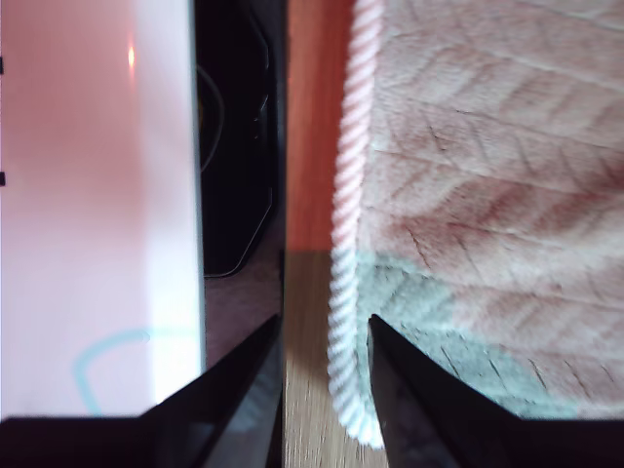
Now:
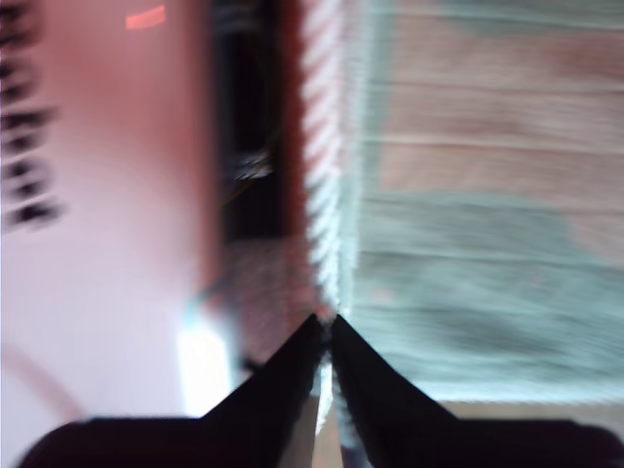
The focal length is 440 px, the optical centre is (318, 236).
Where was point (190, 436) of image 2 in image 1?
on the gripper
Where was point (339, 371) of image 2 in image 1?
on the gripper
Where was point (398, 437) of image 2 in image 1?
on the gripper
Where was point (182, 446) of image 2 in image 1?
on the gripper
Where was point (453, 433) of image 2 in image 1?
on the gripper
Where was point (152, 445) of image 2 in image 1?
on the gripper
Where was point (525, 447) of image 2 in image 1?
on the gripper
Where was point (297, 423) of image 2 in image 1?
on the gripper
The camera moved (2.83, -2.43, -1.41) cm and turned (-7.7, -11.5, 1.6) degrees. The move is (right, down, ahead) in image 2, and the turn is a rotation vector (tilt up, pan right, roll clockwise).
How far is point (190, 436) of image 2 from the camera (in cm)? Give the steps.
Match in image 1: it moves with the camera, so can't triangulate
Estimated depth ≈ 5.4 cm
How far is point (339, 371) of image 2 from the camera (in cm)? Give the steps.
Match in image 1: it moves with the camera, so can't triangulate
Estimated depth ≈ 10.5 cm
